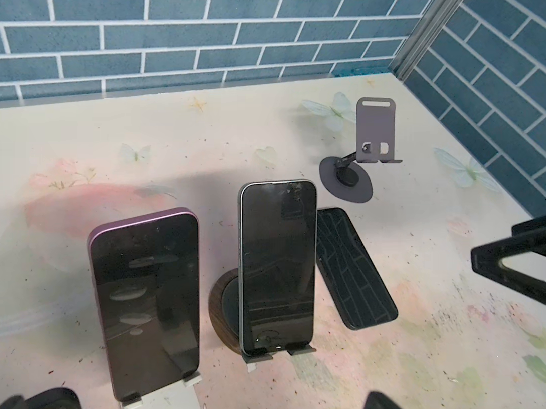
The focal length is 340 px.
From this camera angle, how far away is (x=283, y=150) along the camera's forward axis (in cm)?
53.0

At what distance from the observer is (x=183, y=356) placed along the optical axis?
25.6 cm

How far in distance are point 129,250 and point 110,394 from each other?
0.167 m

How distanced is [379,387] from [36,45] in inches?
22.05

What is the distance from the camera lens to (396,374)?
0.397 m

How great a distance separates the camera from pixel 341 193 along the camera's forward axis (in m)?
0.522

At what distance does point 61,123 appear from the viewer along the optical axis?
40.7 cm

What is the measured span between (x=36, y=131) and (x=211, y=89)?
10.86 inches

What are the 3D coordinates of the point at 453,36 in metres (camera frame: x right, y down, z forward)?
(0.319, -0.289, 0.718)

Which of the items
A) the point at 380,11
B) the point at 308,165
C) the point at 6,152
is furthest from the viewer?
the point at 380,11

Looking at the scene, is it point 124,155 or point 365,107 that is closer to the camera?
point 124,155

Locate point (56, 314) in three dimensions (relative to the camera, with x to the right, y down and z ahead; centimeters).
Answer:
(-20.9, 10.0, 28.9)

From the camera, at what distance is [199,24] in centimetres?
49.0

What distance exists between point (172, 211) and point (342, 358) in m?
0.268

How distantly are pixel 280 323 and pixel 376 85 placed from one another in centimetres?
54.8

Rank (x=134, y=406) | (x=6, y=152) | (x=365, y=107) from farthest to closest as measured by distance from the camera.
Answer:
(x=365, y=107) > (x=6, y=152) > (x=134, y=406)

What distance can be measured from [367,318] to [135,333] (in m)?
0.279

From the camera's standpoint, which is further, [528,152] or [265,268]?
[528,152]

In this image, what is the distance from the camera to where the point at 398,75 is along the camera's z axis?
79.3cm

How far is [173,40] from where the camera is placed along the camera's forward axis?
1.602ft

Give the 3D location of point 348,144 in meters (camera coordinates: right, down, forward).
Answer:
(0.114, -0.091, 0.592)

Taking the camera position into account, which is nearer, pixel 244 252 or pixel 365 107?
pixel 244 252

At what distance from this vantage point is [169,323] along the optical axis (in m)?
0.232
